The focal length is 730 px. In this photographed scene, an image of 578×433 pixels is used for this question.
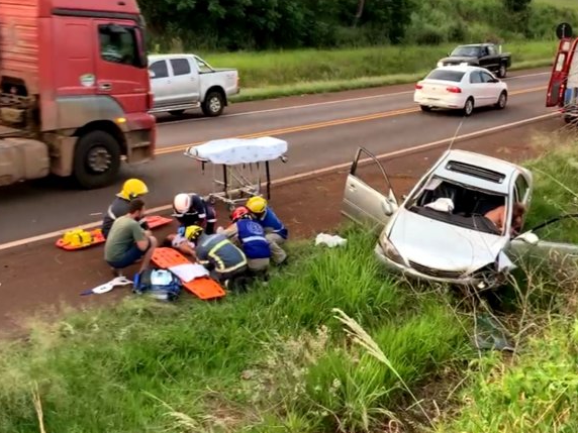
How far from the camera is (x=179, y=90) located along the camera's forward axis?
18254 mm

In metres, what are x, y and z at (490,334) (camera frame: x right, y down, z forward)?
(1.85, 1.09, 6.64)

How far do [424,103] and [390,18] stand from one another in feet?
76.8

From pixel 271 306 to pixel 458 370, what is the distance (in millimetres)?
1940

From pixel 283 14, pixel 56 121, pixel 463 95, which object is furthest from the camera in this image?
pixel 283 14

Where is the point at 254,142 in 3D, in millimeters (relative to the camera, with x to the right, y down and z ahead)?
(-451, -975, 9737)

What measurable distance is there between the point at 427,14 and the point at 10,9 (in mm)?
40498

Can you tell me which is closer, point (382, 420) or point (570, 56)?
point (382, 420)

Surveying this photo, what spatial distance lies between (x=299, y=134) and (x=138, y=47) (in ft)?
18.1

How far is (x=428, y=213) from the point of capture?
8.25m

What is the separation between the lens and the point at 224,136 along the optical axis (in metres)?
16.1

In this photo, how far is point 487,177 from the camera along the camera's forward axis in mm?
8645

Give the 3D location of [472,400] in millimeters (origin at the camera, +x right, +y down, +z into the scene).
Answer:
(1153, 1156, 4548)

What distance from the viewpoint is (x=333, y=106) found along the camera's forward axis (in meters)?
21.9

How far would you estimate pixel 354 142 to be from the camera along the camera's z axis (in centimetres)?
1604

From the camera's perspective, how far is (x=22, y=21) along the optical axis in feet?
35.3

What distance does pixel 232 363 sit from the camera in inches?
249

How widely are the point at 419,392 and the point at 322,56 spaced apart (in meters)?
28.1

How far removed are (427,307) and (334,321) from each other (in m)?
0.95

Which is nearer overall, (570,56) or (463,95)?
(570,56)

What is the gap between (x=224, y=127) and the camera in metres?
17.4

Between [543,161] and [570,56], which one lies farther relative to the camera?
[570,56]

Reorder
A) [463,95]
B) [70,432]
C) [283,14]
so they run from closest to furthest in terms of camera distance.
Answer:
[70,432]
[463,95]
[283,14]
